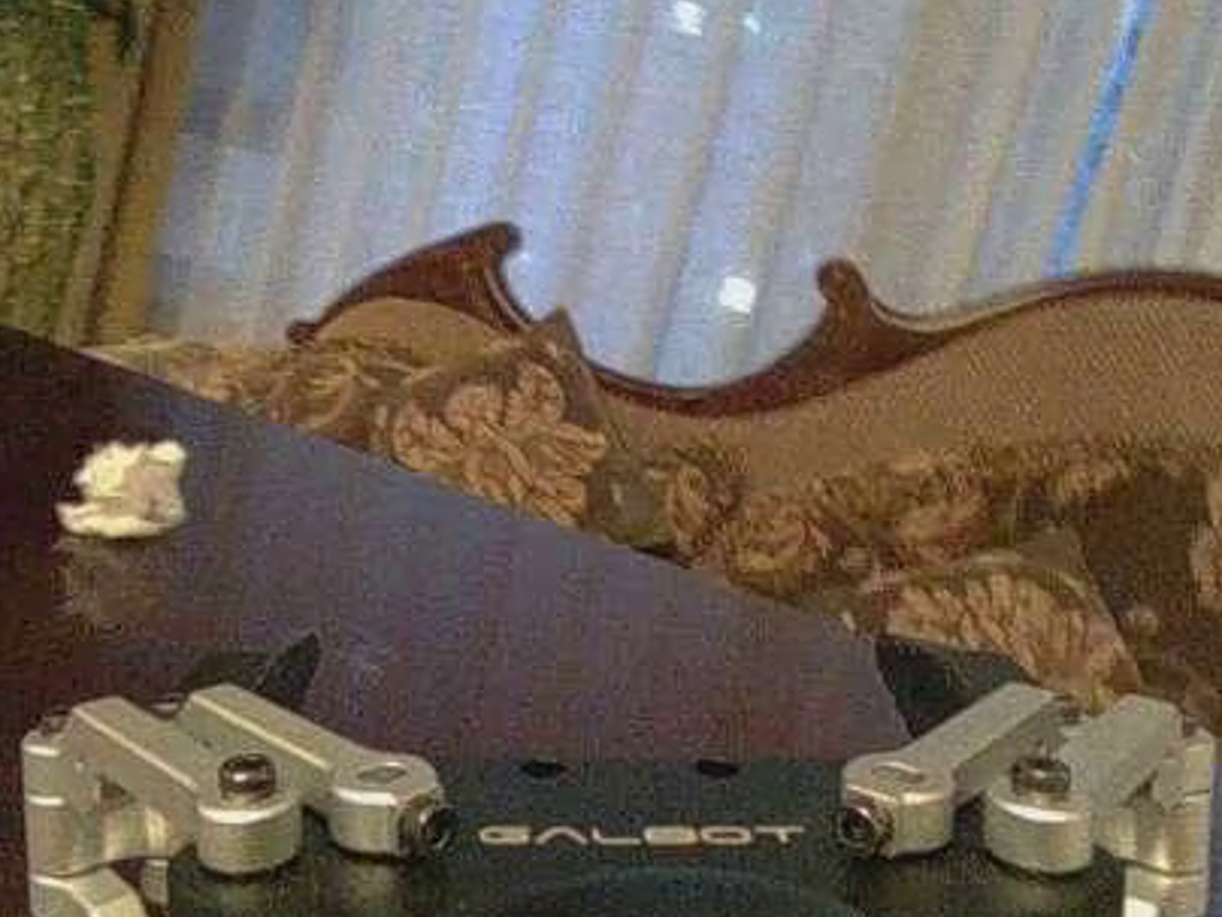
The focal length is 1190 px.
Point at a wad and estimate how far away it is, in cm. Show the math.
Pixel: (128, 485)
Edge pixels: (77, 490), (182, 490)
Span in pixels = 182 − 77 = 105 px
Real span ≈ 4.3 cm
Distance from the camera = focal length × real span ÷ span in pixels = 1190 × 4.3 ÷ 105 = 48.7 cm
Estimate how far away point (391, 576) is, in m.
0.49
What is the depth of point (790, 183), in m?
2.44
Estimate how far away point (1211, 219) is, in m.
2.18
